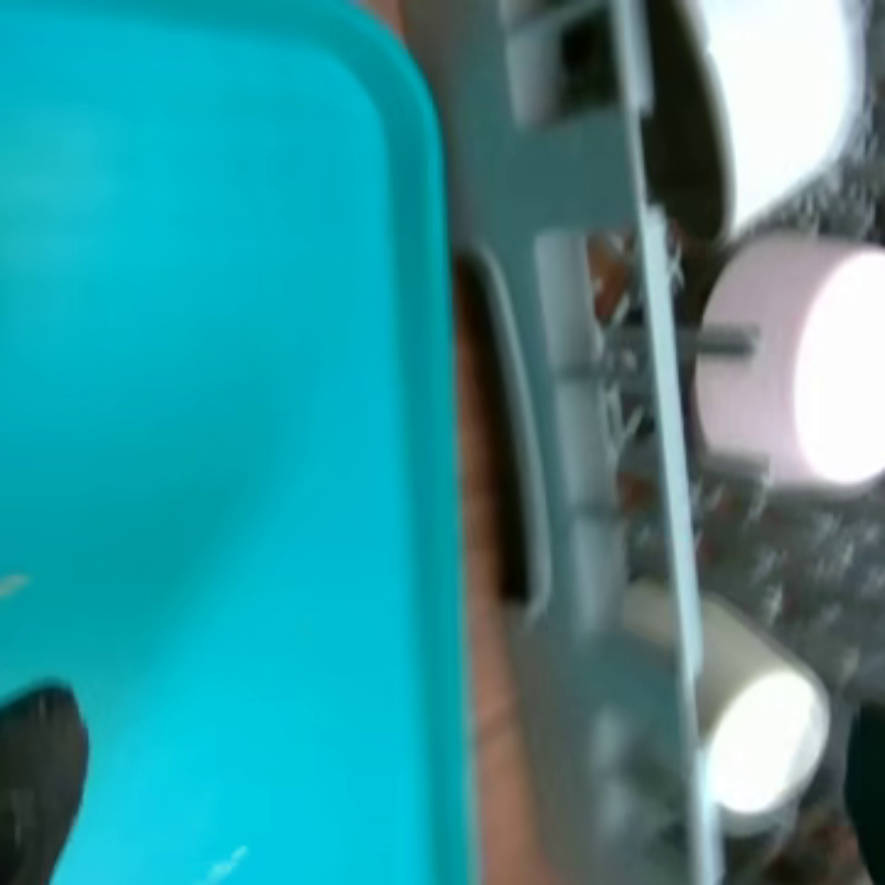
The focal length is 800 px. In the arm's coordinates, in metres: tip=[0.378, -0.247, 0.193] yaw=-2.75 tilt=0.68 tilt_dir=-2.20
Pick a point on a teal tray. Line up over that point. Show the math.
Teal tray: at (70, 438)
Spot straight below the gripper: (121, 486)
Gap right in the picture ≈ -0.015 m
Gap up in the picture ≈ 0.016 m
Picture right, in the arm's axes = (cos(yaw), sin(yaw)) = (cos(-2.75), sin(-2.75)) = (-0.924, -0.382)
Picture up, in the arm's axes = (-sin(yaw), cos(yaw)) = (0.382, -0.924)
Move = gap right * picture right + gap up * picture up = -0.015 * (-0.924, -0.382) + 0.016 * (0.382, -0.924) = (0.020, -0.009) m
New position = tip + move = (0.378, -0.247) + (0.020, -0.009) = (0.398, -0.256) m
Length of the move = sqrt(0.020^2 + (-0.009)^2) = 0.022 m
Lined up to begin with (within 0.02 m)? 0.022 >= 0.02, so no
